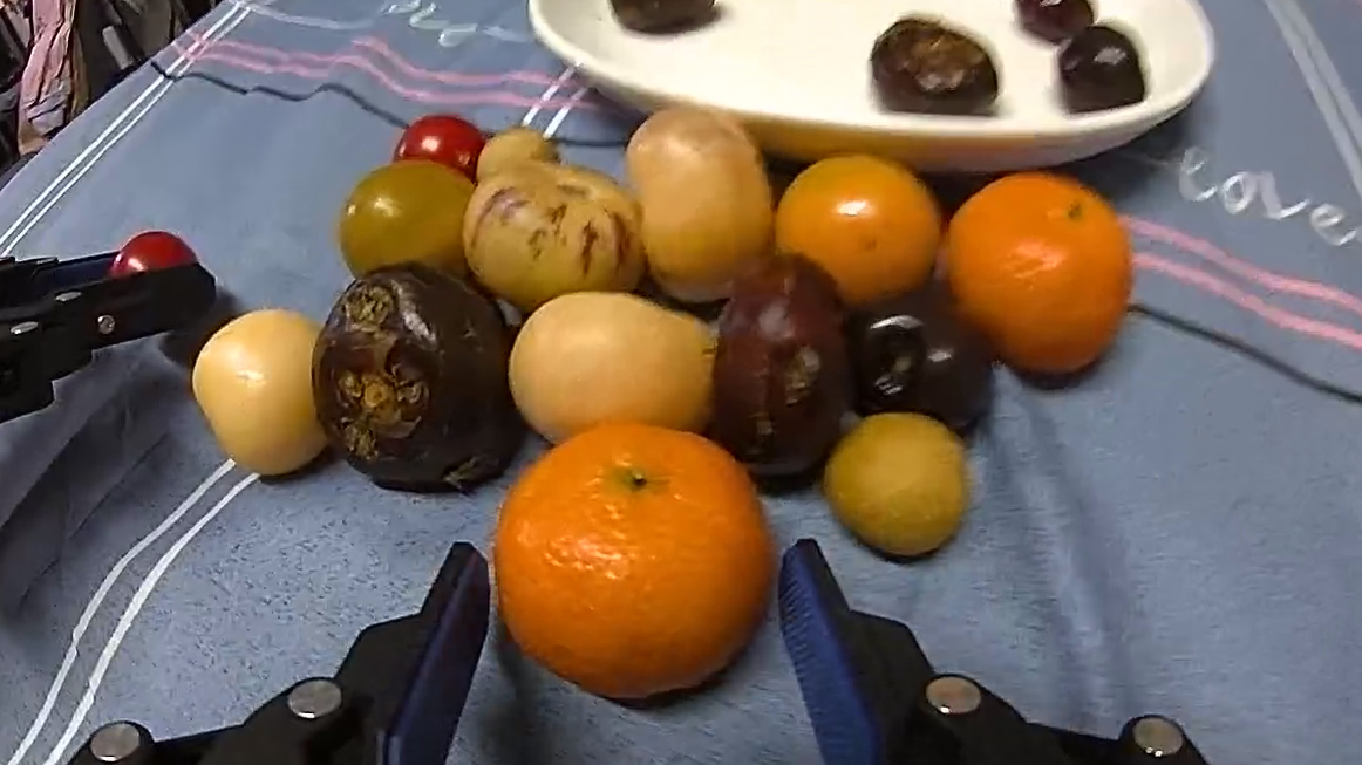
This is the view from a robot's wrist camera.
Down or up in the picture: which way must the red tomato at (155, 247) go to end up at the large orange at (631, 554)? down
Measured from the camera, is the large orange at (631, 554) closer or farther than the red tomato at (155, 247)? closer
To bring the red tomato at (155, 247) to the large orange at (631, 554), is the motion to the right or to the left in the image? right
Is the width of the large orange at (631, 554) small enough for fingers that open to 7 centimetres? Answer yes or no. yes
